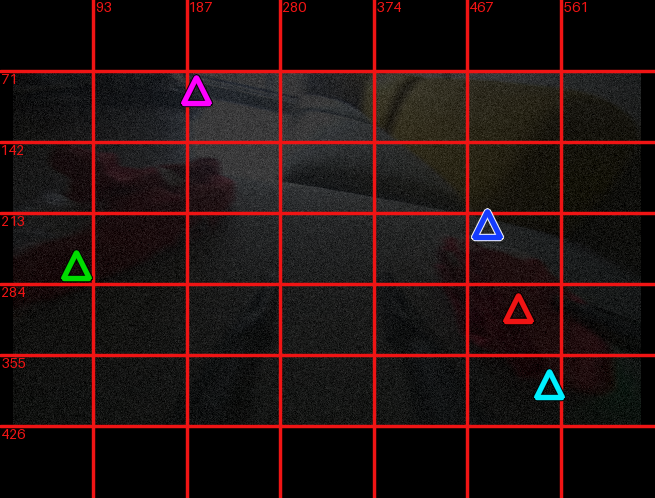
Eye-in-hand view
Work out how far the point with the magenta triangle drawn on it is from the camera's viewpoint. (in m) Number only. 2.131
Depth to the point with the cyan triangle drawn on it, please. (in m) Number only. 0.207
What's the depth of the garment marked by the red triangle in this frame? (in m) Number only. 0.201
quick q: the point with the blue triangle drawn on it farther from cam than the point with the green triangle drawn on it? Yep.
